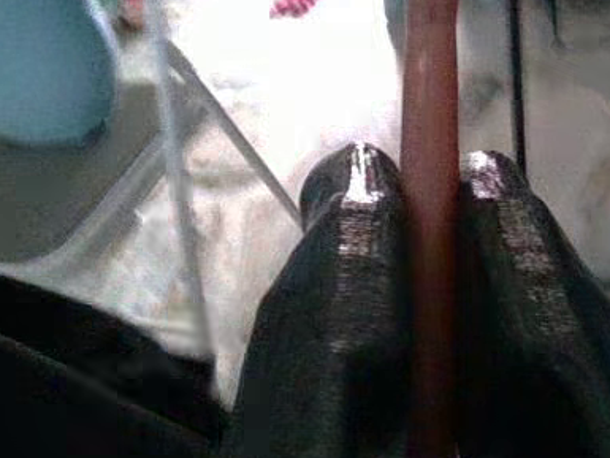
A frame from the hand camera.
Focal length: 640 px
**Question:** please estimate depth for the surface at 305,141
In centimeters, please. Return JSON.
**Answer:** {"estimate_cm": 133.9}

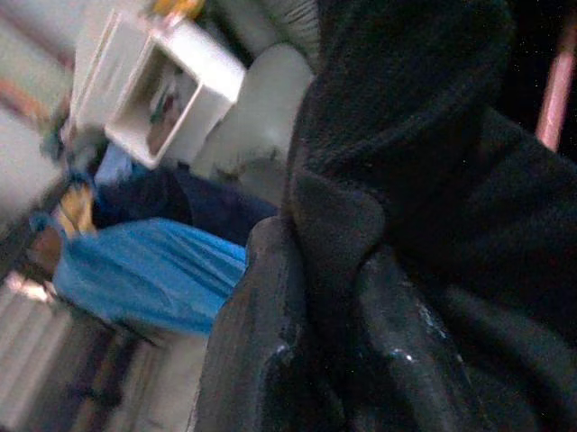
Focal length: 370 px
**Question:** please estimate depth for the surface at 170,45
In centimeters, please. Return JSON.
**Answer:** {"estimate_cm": 102.3}

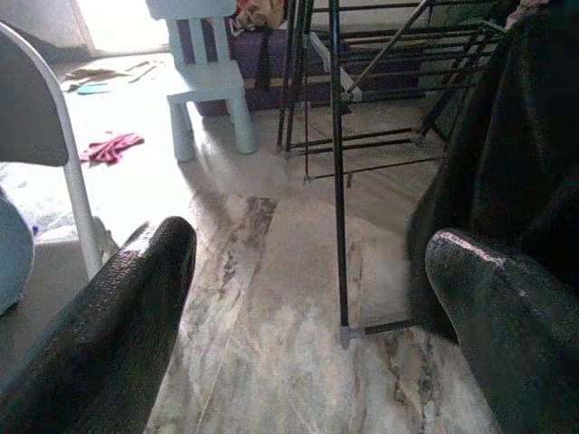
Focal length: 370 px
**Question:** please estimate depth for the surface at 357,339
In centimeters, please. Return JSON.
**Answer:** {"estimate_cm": 86.0}

